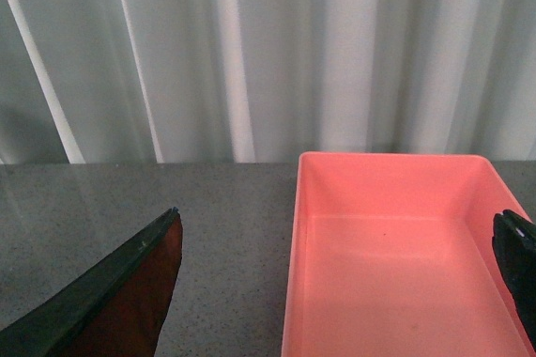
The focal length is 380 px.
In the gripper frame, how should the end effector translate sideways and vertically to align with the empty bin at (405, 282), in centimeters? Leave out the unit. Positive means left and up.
(-11.5, -29.9)

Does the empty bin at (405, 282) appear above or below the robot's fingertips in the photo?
below

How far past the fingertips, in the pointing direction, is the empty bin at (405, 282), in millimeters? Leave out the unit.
218

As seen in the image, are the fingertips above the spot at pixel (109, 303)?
yes

